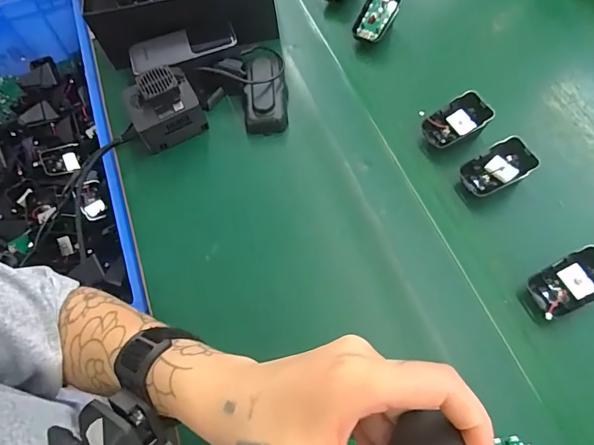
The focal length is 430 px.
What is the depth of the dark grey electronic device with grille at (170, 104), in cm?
50.4
